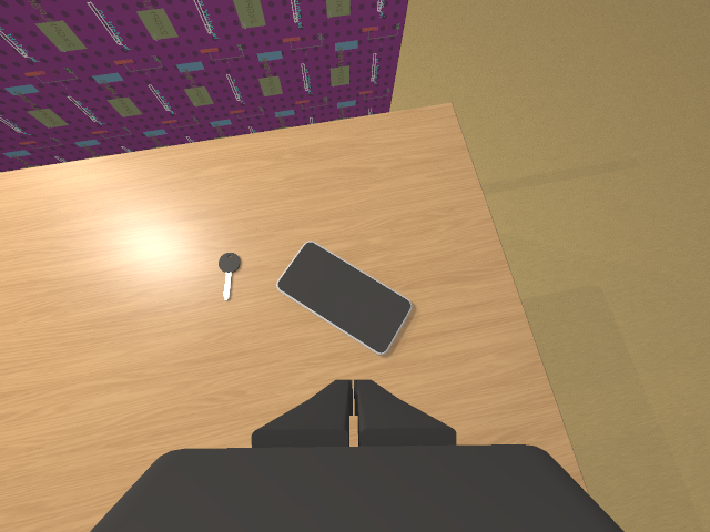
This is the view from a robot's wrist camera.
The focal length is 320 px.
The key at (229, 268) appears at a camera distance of 14.8 inches.
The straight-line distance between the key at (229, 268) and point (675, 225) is 71.4 inches.
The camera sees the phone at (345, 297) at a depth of 14.4 inches.
